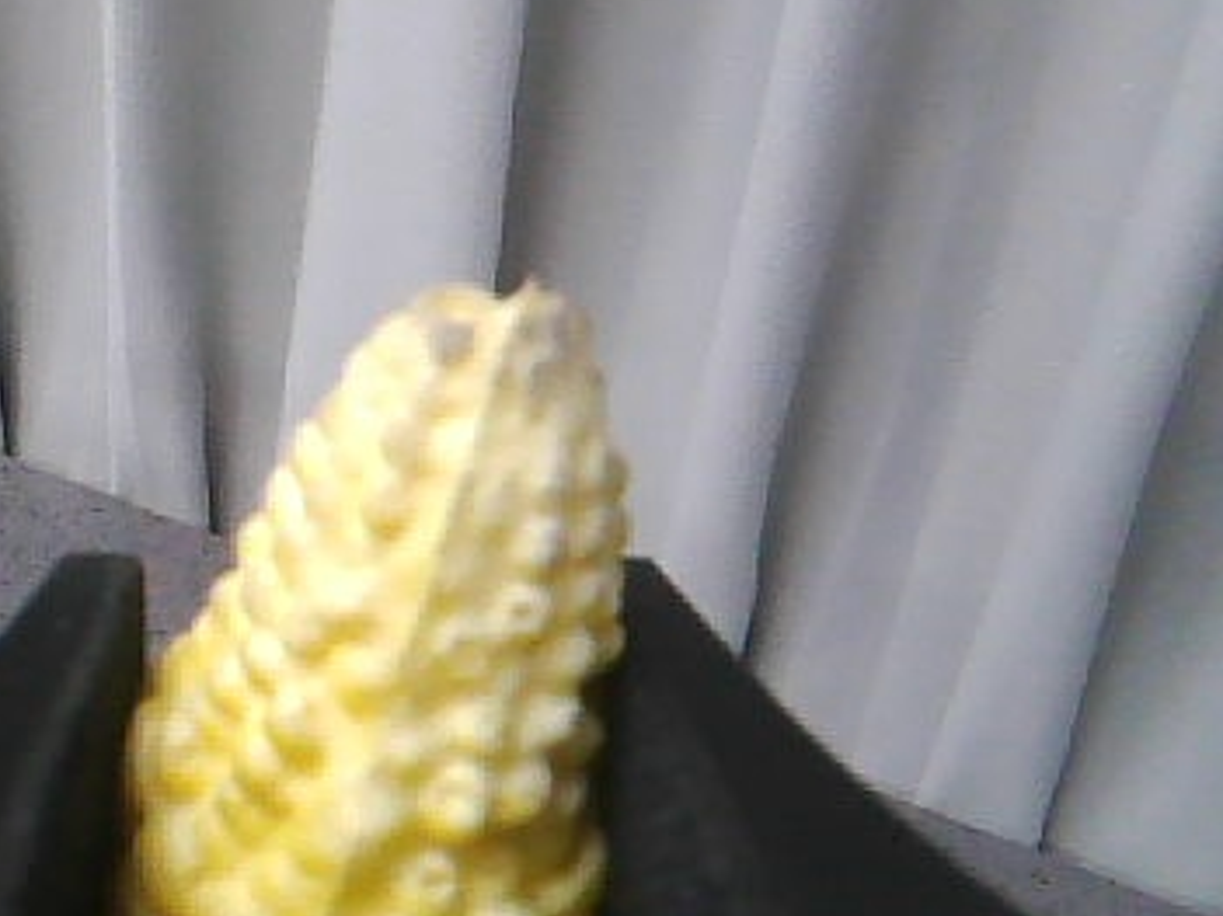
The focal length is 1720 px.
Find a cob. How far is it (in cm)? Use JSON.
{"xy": [367, 848], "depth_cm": 8.2}
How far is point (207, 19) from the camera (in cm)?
67.7
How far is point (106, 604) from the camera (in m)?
0.101
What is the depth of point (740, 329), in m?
0.625
